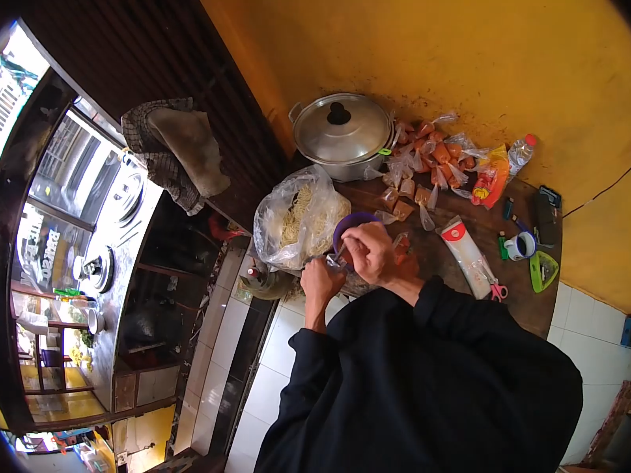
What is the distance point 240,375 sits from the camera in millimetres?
1303

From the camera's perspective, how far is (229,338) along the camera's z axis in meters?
1.42

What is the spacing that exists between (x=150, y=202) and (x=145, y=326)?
3.652 ft

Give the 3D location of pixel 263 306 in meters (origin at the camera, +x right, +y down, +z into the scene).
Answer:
(-0.312, 0.421, 1.400)

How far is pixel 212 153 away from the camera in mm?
446

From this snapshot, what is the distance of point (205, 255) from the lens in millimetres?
1695

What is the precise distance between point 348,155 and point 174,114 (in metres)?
0.42

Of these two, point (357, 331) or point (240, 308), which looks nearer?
point (357, 331)

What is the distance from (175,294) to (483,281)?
2.01 m

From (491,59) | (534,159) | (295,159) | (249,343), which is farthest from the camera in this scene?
(249,343)

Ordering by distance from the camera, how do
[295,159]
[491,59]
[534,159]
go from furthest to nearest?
[295,159]
[534,159]
[491,59]

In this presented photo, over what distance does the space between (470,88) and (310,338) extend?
2.148 ft

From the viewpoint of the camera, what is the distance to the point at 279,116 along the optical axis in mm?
831

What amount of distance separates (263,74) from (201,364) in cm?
183.7

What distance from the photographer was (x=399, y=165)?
0.59 m

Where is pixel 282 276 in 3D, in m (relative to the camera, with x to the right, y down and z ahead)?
(-0.179, 0.215, 1.282)

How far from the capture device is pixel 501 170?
1.668ft

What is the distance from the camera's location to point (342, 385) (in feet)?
1.04

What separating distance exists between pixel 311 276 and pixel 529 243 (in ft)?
1.96

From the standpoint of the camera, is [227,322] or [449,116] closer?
[449,116]

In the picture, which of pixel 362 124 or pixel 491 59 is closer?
pixel 491 59

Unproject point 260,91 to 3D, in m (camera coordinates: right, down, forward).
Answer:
(-0.184, -0.479, 0.689)

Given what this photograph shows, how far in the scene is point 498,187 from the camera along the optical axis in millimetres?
526
